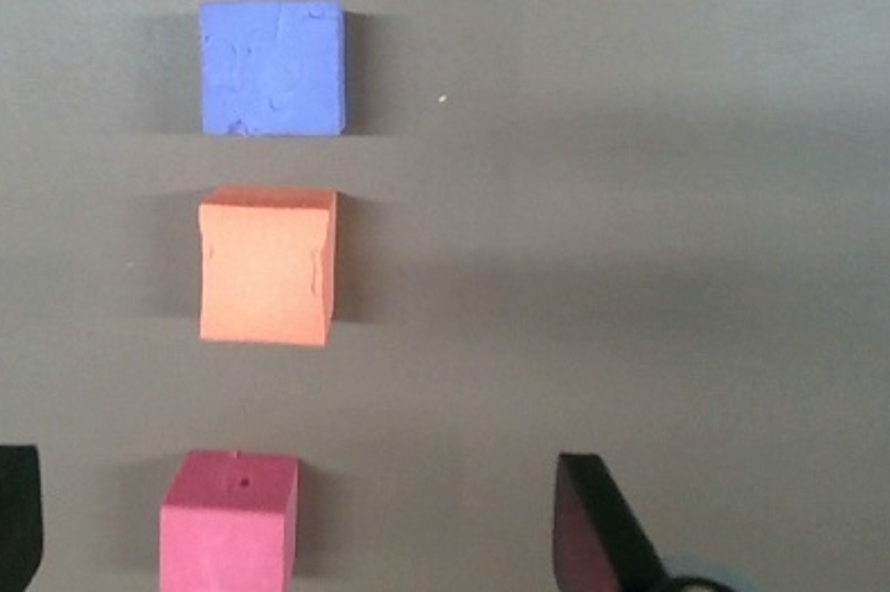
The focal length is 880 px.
Q: What does the purple-blue cube @ (273, 68) measure across? Give it in centimetres. Reply in plain English.
A: A gripper closing on the purple-blue cube @ (273, 68) needs an opening of about 6.3 cm.
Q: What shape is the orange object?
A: roughly a cube
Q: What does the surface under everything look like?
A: plain, dull grey and flat
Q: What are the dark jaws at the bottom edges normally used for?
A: gripping and picking things up
